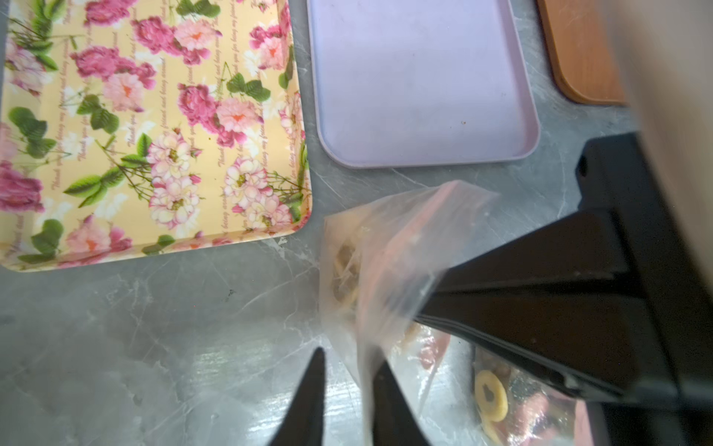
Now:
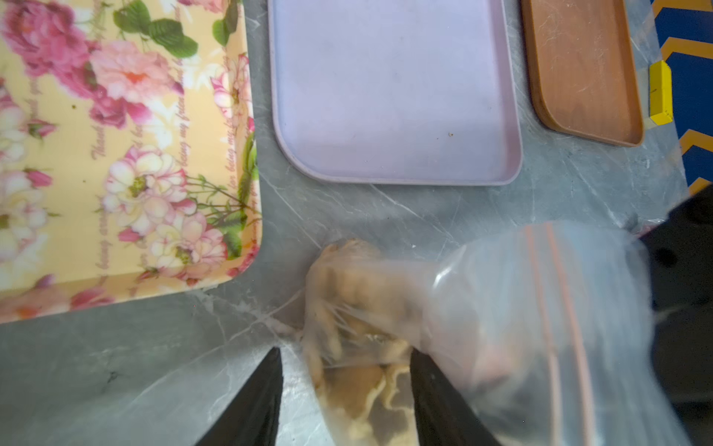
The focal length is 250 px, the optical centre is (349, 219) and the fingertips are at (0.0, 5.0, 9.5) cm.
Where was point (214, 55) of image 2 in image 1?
[280, 96]
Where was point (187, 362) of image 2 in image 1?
[270, 288]
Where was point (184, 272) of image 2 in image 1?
[267, 229]
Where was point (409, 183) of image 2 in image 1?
[425, 164]
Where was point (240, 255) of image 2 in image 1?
[299, 219]
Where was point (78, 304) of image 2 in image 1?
[215, 243]
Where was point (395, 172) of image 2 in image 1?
[413, 157]
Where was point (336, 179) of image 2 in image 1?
[363, 165]
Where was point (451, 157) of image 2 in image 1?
[465, 141]
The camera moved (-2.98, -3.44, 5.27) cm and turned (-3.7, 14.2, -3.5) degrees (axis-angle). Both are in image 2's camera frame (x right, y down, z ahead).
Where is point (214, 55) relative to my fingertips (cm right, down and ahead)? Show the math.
In image 1: (280, 96)
Lens distortion: small
With the camera's turn undone = (280, 96) rotated by (3.7, -14.2, 3.5) degrees = (212, 54)
Shift in x = 212 − 214 = -2 px, too small to triangulate
Estimated depth ≈ 14.4 cm
Right of the camera ≈ -7.7 cm
Down from the camera ≈ -8.8 cm
From the fingertips = (right, down, depth) − fingertips = (-7.7, -8.8, 14.4) − (0.0, 5.0, 9.5) = (-7.7, -13.8, 4.9) cm
Is that point where the fingertips would close? no
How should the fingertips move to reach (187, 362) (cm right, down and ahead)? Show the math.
In image 1: (270, 288)
Lens distortion: small
With the camera's turn undone = (270, 288) rotated by (3.7, -14.2, 3.5) degrees = (192, 271)
Shift in y = 271 − 362 = -91 px
Pixels from centre = 271 − 219 = 52 px
Depth = (focal length × move down − pixels from centre × move ahead) ÷ shift = (250 × (-3.44) − 52 × 5.27) ÷ (-91) = (-860 − 274.04) ÷ (-91) = -1134.04 ÷ (-91) = 12.5 cm
Right of the camera ≈ -8.1 cm
Down from the camera ≈ 6.8 cm
From the fingertips = (right, down, depth) − fingertips = (-8.1, 6.8, 12.5) − (0.0, 5.0, 9.5) = (-8.1, 1.8, 3.0) cm
Is that point where the fingertips would close? no
